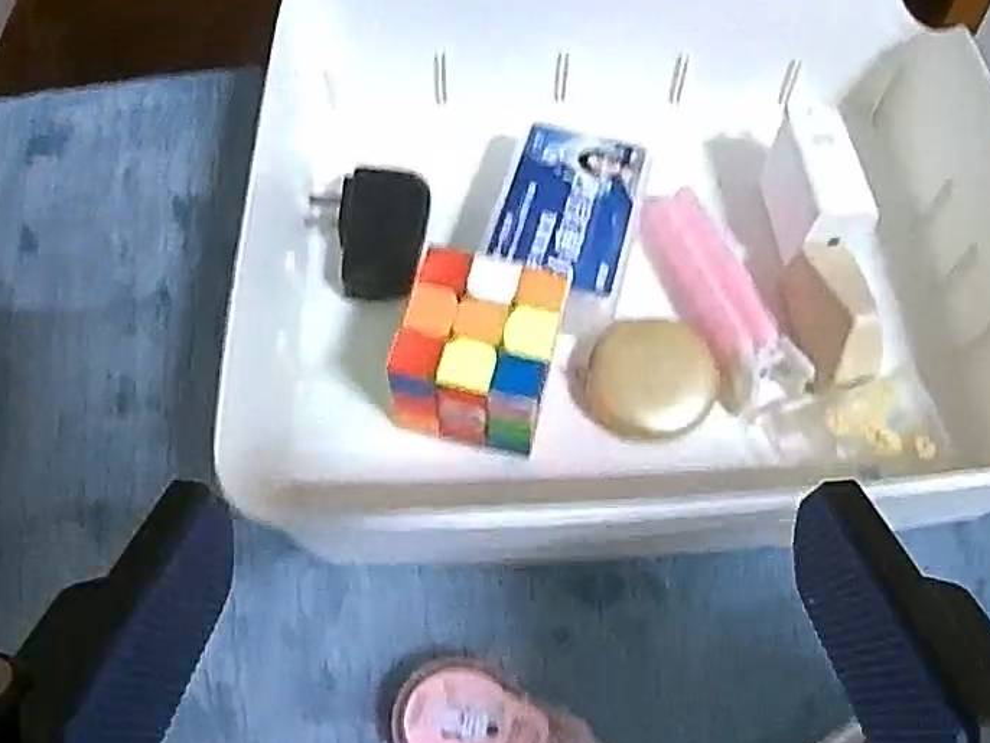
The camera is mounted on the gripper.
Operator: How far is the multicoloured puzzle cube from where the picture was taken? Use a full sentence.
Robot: The image puts the multicoloured puzzle cube at a depth of 296 millimetres.
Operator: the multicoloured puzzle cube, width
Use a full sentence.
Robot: The multicoloured puzzle cube measures 53 millimetres across.
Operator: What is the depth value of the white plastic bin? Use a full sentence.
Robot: The camera depth at the white plastic bin is 403 millimetres.
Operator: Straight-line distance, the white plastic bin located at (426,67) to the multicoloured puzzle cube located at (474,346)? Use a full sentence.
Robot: Taking depth into account, the white plastic bin located at (426,67) and the multicoloured puzzle cube located at (474,346) are 162 millimetres apart.
